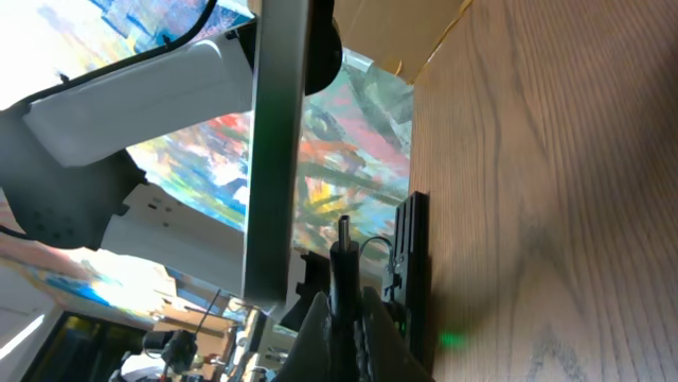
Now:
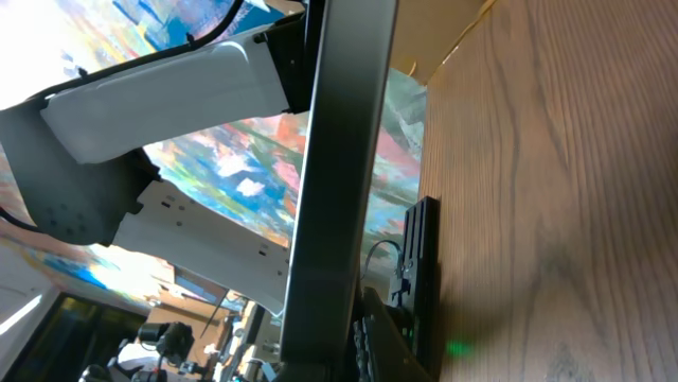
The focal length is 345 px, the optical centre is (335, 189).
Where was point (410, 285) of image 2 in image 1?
[401, 279]
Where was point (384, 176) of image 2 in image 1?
[378, 177]
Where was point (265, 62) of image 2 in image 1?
[237, 57]
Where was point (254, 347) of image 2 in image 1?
[257, 355]
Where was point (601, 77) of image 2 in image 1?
[573, 62]
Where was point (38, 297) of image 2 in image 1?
[41, 317]
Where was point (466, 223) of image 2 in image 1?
[454, 214]
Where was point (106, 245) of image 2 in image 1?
[94, 249]
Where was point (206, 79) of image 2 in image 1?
[180, 78]
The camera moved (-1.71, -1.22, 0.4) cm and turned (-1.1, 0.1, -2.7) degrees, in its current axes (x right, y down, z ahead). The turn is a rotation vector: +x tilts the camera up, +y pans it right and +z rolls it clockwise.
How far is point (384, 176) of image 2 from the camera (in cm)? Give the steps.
Same point in image 1: (378, 177)
Lens distortion: small
With the camera's turn undone = (378, 177) rotated by (1.1, -0.1, 2.7) degrees = (378, 172)
Disparity in x = 378 - 384 = -6 px, too small to triangulate
Depth by eye ≈ 110.3 cm
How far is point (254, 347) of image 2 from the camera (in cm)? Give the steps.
Same point in image 1: (257, 355)
Lens distortion: small
With the camera's turn undone = (257, 355) rotated by (1.1, -0.1, 2.7) degrees = (250, 343)
Disparity in x = 250 - 254 = -4 px, too small to triangulate
Depth by eye ≈ 135.1 cm
